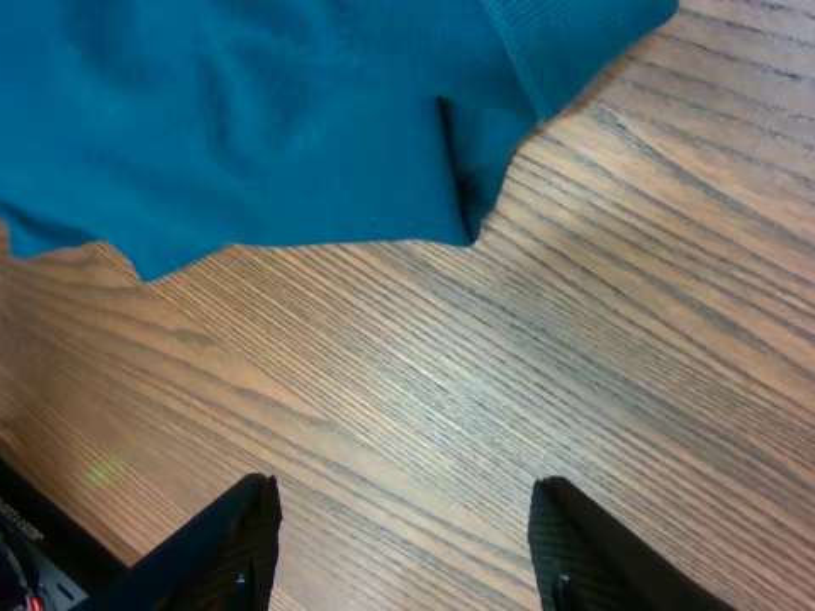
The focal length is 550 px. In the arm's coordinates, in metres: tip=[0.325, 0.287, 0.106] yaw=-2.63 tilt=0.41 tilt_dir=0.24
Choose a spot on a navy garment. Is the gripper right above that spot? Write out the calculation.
Navy garment: pixel (175, 129)
Where the gripper would land: (531, 308)
Gap right in the image ≈ -0.143 m
Gap up in the image ≈ 0.060 m
Image right, in the arm's axes = (cos(yaw), sin(yaw)) = (cos(-2.63), sin(-2.63)) = (-0.872, -0.490)
Image up, in the arm's axes = (-sin(yaw), cos(yaw)) = (0.490, -0.872)
Move = gap right × image right + gap up × image up = -0.143 × (-0.872, -0.490) + 0.060 × (0.490, -0.872) = (0.154, 0.018) m
Target = tip + move = (0.325, 0.287) + (0.154, 0.018) = (0.479, 0.305) m
Length of the move = √(0.154² + 0.018²) = 0.155 m
Lined up (within 0.02 m)? 0.155 ≥ 0.02, so no
